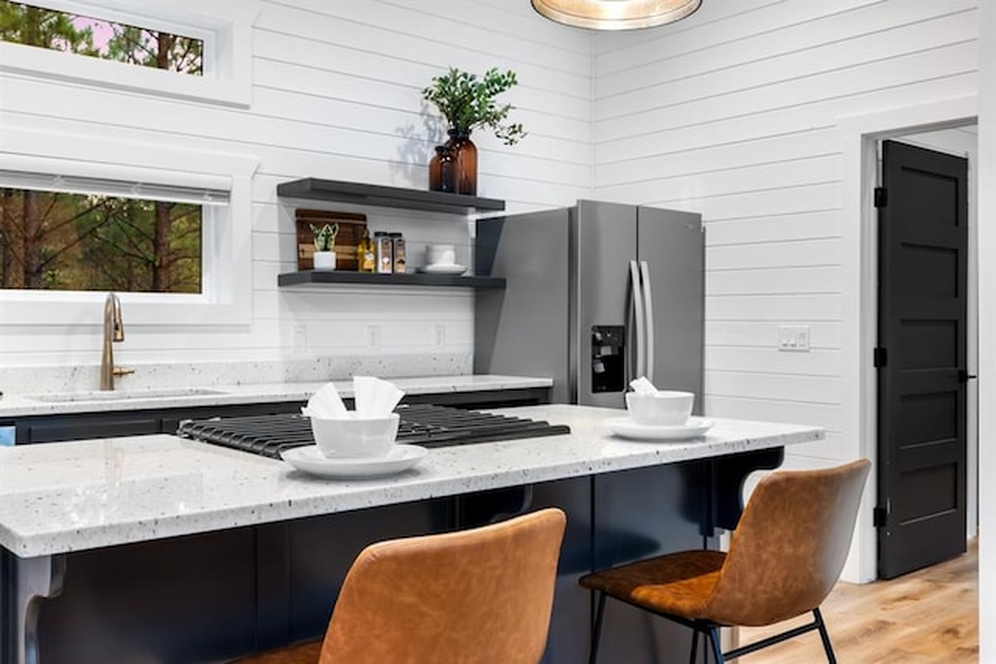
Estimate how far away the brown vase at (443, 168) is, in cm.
461.7
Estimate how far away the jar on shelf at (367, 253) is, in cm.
437.5
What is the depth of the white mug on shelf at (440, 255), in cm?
464.5
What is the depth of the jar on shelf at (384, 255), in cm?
439.8
